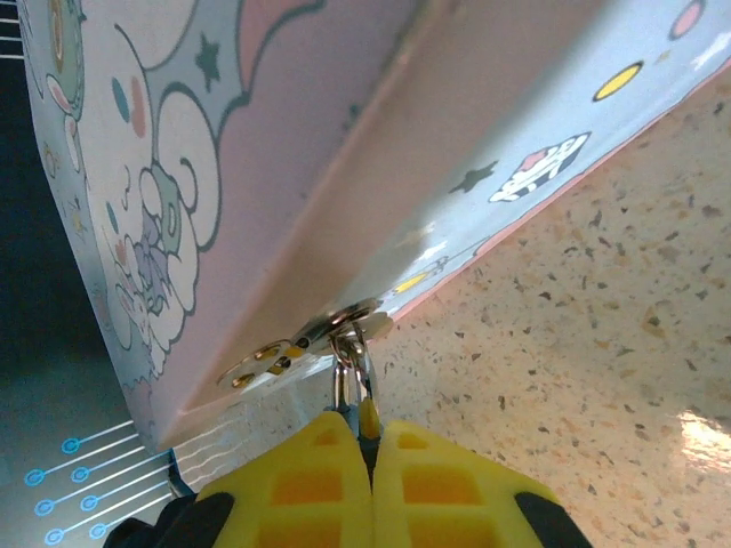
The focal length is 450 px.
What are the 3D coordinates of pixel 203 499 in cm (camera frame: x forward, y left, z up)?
(6.3, 2.3, -3.2)

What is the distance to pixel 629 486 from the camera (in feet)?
0.328

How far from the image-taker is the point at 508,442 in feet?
0.405

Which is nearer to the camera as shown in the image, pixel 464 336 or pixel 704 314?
pixel 704 314

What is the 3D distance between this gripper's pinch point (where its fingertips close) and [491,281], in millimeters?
50

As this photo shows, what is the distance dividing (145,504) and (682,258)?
66.3 cm

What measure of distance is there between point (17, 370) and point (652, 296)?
0.613 metres

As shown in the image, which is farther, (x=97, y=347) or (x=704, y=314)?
(x=97, y=347)

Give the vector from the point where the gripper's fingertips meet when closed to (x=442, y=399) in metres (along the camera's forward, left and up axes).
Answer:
(0.045, -0.022, -0.003)

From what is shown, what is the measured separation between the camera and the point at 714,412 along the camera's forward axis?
0.275ft

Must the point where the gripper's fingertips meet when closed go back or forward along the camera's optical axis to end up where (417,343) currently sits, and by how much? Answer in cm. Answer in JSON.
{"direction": "forward", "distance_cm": 4.8}

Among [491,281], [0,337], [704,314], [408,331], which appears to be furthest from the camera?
[0,337]

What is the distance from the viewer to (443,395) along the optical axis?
13.8 centimetres

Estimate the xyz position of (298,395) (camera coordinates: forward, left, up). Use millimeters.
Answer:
(215, 33, -59)

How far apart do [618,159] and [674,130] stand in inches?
0.40

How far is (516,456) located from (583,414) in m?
0.027

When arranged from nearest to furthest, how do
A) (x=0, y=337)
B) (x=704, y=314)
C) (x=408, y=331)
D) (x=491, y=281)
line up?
1. (x=704, y=314)
2. (x=491, y=281)
3. (x=408, y=331)
4. (x=0, y=337)

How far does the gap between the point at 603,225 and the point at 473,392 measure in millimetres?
61

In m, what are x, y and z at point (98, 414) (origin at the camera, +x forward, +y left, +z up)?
(0.535, 0.325, -0.171)

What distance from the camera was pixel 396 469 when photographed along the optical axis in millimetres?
70

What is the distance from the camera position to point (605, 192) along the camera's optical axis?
0.088 metres

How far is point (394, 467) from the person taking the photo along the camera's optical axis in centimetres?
7.1

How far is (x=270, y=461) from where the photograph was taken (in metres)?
0.073

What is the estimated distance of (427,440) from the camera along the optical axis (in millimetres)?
81

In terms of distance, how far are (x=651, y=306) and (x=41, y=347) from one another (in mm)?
605

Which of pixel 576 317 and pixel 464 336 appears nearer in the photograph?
pixel 576 317

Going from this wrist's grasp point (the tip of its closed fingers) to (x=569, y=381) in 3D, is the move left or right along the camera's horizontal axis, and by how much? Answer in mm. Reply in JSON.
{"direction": "right", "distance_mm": 47}
